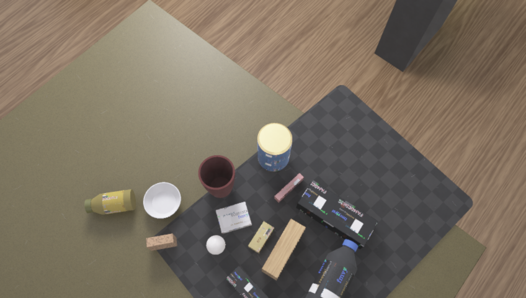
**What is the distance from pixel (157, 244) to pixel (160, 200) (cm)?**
About 11.1 centimeters

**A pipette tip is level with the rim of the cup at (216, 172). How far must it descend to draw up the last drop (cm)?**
About 9.5 centimeters

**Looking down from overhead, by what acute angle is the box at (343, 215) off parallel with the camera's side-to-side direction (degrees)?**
About 34 degrees

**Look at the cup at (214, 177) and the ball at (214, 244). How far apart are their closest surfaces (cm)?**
About 8.4 centimeters

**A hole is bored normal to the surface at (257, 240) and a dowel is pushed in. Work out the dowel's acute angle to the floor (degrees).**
About 90 degrees

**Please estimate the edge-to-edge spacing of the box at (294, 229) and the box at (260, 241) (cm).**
About 2.3 centimeters

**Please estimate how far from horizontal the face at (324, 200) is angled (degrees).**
About 0 degrees

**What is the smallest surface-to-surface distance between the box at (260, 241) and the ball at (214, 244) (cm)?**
About 4.8 centimeters

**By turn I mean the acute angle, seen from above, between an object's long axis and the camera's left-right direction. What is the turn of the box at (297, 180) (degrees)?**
About 44 degrees

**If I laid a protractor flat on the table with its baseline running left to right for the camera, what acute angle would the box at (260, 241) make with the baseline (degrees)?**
About 58 degrees

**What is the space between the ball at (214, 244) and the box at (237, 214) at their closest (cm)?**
About 1.0 centimeters

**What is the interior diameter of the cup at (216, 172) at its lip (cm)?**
About 6.8 centimeters

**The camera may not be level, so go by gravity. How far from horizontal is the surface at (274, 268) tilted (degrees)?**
About 0 degrees

